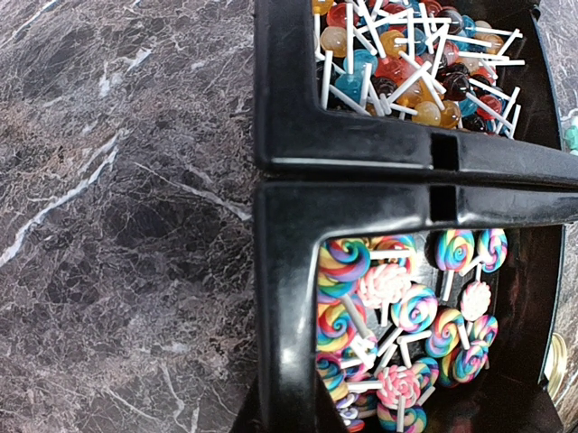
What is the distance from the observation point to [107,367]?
15.2 cm

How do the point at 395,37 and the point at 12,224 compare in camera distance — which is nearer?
the point at 395,37

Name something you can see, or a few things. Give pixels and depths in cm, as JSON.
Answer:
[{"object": "black three-part tray", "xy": [289, 298], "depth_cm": 4.9}]

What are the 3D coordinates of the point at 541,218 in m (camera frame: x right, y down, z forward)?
(0.069, 0.000, 0.062)

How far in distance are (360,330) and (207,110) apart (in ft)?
0.469

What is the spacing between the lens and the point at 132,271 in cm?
15.9

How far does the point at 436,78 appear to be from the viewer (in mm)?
132

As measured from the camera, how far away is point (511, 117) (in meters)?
0.143

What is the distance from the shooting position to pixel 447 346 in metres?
0.139

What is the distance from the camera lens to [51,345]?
14.9 cm

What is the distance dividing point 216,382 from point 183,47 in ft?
0.678

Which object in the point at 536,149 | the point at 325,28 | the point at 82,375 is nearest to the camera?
the point at 536,149

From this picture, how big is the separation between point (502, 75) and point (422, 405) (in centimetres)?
19.8

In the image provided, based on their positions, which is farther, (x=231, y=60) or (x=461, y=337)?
(x=231, y=60)

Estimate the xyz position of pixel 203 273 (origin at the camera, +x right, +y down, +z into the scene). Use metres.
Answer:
(-0.042, 0.031, 0.164)

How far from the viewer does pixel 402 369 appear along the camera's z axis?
13.0 cm

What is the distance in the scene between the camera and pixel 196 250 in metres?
0.164

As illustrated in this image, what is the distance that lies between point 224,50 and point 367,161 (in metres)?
0.166
